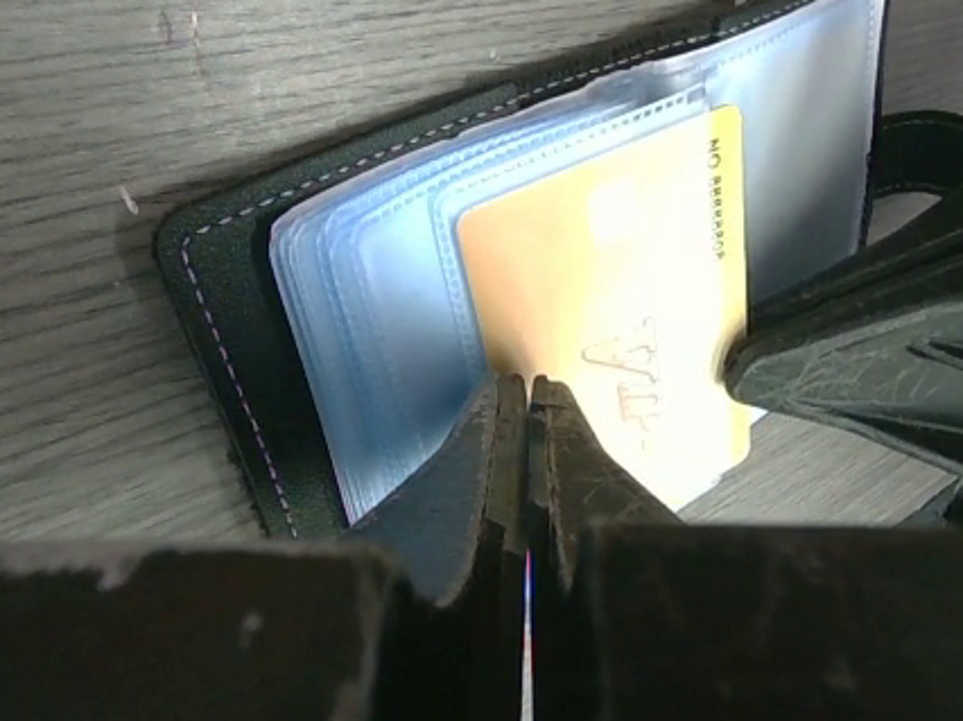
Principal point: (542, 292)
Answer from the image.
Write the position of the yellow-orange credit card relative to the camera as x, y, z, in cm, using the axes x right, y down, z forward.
(1.1, -0.5, 15.3)
